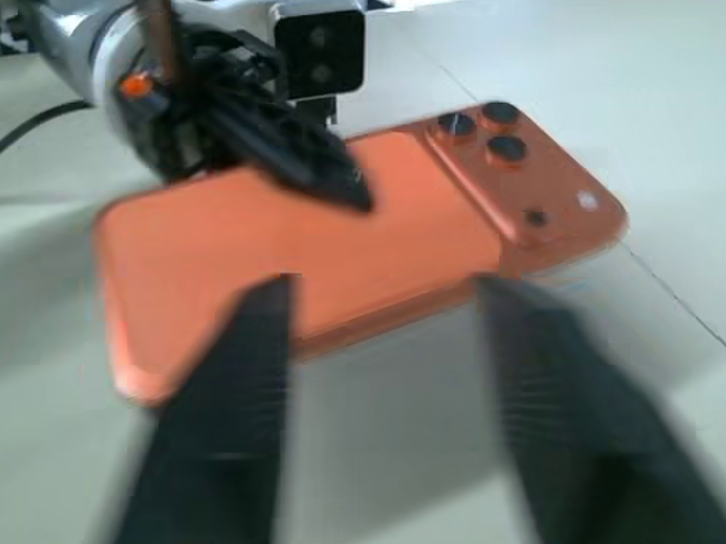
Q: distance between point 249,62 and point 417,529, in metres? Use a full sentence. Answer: The vector from point 249,62 to point 417,529 has a length of 0.175 m.
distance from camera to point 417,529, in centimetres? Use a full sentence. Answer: The range from the camera to point 417,529 is 17.7 cm.
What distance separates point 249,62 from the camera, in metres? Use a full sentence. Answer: The range from the camera to point 249,62 is 0.199 m.
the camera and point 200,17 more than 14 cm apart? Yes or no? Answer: yes
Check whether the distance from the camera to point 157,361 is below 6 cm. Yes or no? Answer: no
